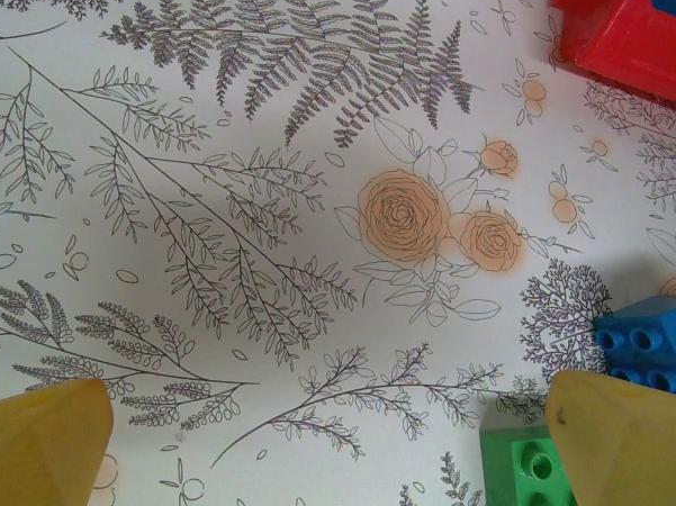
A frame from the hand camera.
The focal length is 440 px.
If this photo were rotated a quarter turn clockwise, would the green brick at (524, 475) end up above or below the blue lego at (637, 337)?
Above.

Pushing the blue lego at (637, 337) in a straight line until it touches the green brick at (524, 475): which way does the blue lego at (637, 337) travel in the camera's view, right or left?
Left.

